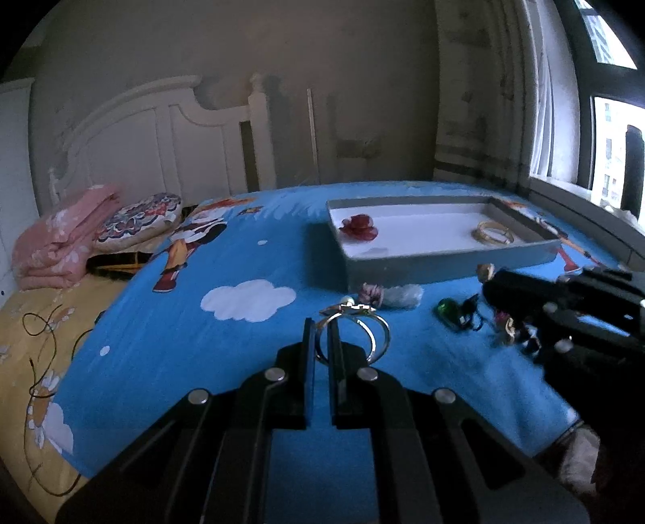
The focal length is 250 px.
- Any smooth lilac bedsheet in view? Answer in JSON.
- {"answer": false}
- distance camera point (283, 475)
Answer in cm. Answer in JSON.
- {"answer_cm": 8.8}
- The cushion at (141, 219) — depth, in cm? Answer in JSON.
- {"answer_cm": 60.7}
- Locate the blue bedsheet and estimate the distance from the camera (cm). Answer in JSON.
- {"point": [201, 350], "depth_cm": 16.3}
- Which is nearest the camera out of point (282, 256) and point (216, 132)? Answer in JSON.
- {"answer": "point (282, 256)"}
